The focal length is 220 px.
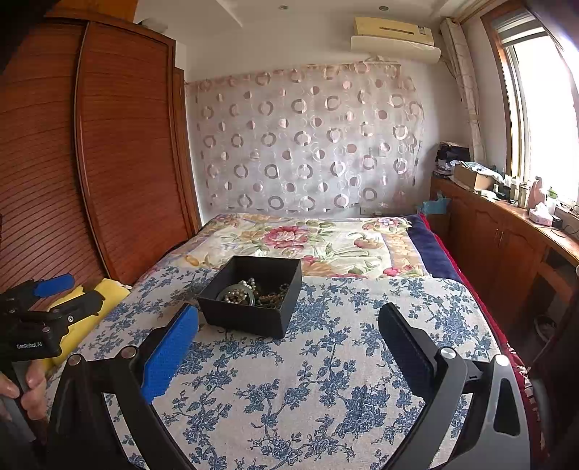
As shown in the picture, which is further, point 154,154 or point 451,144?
point 451,144

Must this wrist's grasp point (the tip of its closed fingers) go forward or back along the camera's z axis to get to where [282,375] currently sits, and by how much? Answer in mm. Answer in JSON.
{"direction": "forward", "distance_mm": 104}

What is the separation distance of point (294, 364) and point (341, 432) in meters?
0.107

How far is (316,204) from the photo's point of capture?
2.183 meters

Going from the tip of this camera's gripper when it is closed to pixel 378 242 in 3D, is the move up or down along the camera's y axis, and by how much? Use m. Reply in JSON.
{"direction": "up", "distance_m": 0.045}

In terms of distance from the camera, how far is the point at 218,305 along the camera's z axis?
28.8 cm

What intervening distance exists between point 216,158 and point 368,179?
154.6 cm

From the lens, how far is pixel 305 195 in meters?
2.161

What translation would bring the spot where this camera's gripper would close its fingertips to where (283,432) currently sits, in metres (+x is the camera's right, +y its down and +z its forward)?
(-0.007, 0.154, 0.036)

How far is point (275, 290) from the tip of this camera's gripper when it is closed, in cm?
25.7

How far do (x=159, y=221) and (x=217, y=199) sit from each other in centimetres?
124.7

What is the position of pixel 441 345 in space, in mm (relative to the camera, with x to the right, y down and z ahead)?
(209, 139, 229)

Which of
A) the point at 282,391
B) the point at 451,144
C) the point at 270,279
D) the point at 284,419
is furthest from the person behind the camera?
the point at 451,144

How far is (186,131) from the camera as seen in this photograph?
77.99 inches

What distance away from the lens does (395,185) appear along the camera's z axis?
1921mm

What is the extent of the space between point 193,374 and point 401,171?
7.197 feet

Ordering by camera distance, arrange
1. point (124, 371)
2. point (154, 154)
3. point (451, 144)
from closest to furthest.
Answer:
point (124, 371) < point (154, 154) < point (451, 144)

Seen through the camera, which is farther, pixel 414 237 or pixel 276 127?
pixel 276 127

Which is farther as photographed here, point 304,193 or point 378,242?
point 304,193

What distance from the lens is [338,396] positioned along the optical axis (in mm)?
200

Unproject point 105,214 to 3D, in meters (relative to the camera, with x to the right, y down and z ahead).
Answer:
(-0.815, -0.131, 0.739)

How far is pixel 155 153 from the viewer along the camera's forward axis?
1.038m

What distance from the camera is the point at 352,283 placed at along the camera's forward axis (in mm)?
385

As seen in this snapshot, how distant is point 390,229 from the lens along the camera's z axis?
126.8cm

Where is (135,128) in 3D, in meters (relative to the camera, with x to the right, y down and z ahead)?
(-0.797, -0.602, 0.845)

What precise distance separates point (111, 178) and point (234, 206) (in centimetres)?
160.0

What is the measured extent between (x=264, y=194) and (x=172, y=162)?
3.710ft
